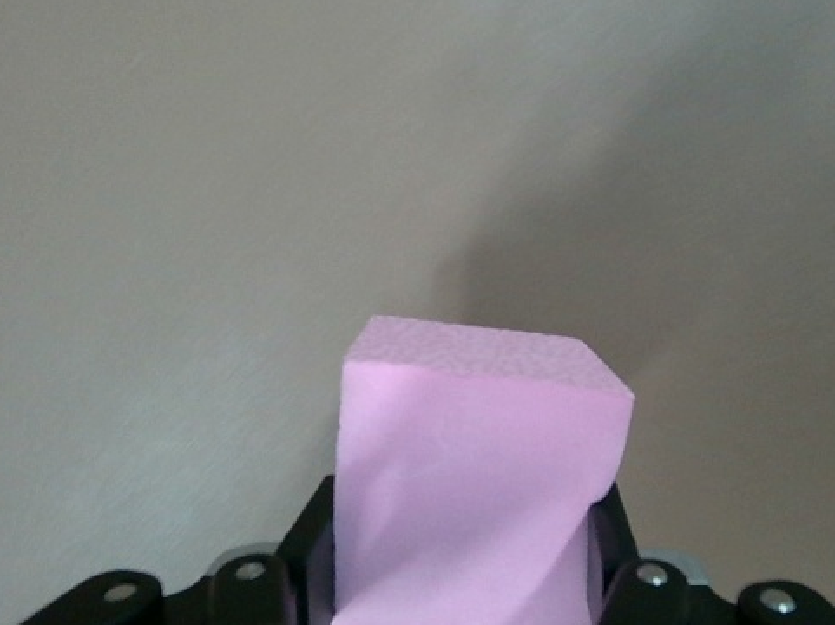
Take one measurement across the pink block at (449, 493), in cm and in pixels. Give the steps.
Actual span ≈ 5.0 cm
Edge pixels: (336, 485), (590, 504)
Span in the image = √((590 − 336)² + (504 − 485)²) = 255 px
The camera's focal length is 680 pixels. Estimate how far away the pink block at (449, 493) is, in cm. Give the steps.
Depth = focal length × actual span ÷ span in the image = 680 × 5.0 ÷ 255 = 13.3 cm
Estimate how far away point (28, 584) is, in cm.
24.4
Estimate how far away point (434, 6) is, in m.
0.246
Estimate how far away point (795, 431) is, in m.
0.270
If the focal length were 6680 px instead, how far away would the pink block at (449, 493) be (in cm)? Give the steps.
Depth = focal length × actual span ÷ span in the image = 6680 × 5.0 ÷ 255 = 131.0 cm
